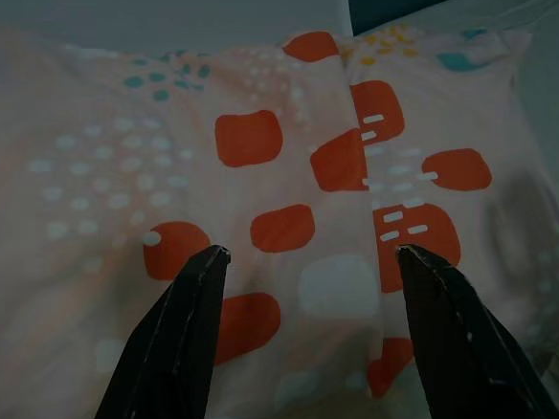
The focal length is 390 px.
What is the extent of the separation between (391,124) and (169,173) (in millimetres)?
186

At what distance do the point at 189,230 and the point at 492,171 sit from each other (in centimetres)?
25.4

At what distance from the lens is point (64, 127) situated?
0.981ft

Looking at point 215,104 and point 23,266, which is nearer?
point 23,266

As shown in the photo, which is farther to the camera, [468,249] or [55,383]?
[468,249]

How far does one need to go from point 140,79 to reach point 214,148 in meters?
0.105

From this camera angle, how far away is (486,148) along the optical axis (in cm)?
33.5

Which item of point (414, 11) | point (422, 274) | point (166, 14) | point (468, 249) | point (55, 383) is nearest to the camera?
point (422, 274)

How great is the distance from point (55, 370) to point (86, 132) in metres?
0.171

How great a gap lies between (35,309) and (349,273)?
0.207m

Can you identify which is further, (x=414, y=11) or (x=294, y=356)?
(x=414, y=11)

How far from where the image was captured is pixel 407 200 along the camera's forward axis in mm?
307

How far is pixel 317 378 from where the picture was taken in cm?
27.5

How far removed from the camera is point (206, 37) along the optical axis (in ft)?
1.415

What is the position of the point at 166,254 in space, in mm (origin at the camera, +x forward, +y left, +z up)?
(265, 77, -31)

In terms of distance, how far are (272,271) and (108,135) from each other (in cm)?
16.7

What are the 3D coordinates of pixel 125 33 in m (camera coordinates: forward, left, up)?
(0.399, 0.155, 0.178)

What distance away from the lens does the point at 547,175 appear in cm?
36.3

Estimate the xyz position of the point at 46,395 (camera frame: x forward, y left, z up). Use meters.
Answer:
(0.242, 0.146, -0.116)

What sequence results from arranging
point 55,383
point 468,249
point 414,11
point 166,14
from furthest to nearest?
point 414,11 → point 166,14 → point 468,249 → point 55,383

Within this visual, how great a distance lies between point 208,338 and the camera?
0.091 metres

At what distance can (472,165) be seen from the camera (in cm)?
32.5

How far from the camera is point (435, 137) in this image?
330mm
